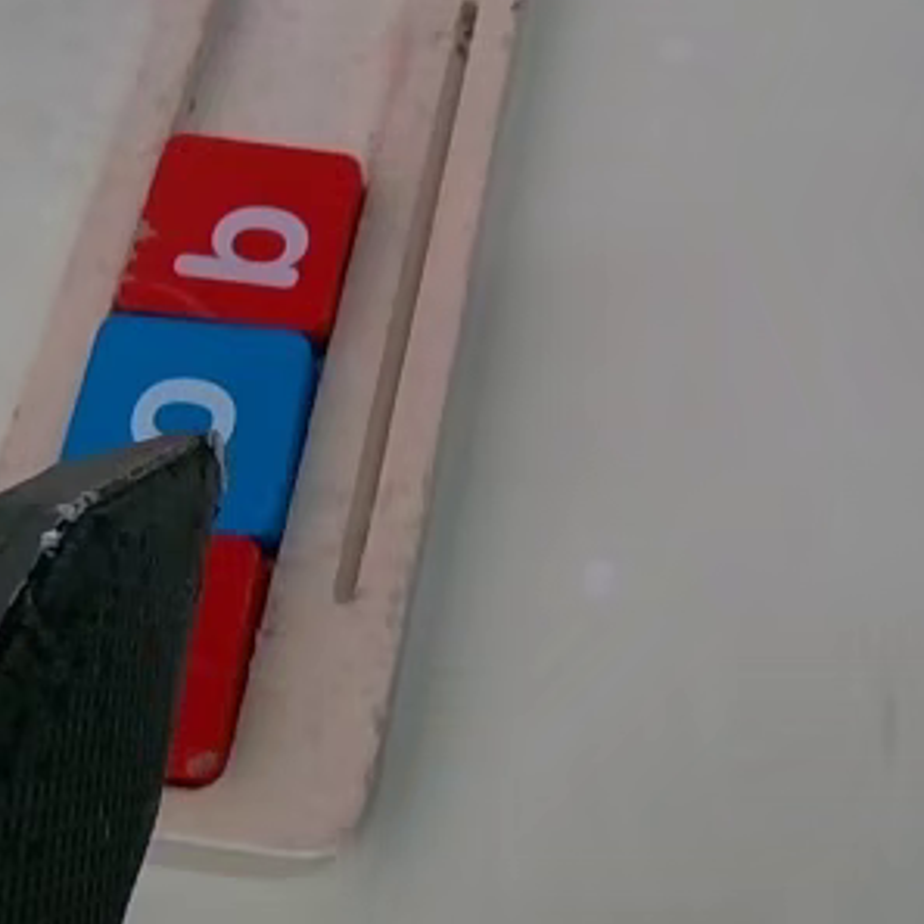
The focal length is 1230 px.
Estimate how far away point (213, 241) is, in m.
0.180
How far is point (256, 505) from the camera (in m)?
0.163
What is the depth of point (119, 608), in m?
0.081
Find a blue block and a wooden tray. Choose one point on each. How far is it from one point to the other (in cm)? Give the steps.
Blue block: pixel (166, 378), depth ~ 17.1 cm
Wooden tray: pixel (337, 14), depth ~ 20.9 cm
Gap across the image ~ 6.5 cm
Depth gap = 20.9 - 17.1 = 3.8 cm
Total distance = sqrt(gap across the image**2 + depth gap**2) = sqrt(6.5**2 + 3.8**2) = 7.5 cm
